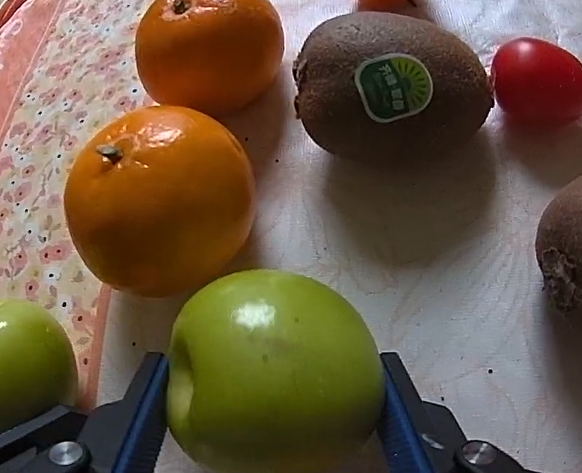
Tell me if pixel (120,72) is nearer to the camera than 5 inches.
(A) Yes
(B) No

(B) No

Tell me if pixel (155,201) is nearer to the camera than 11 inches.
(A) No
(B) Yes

(B) Yes

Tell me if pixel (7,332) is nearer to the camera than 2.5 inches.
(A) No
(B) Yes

(A) No

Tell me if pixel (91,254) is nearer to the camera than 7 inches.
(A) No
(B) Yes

(B) Yes

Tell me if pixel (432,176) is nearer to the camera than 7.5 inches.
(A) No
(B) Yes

(B) Yes

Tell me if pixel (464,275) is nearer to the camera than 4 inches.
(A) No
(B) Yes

(A) No

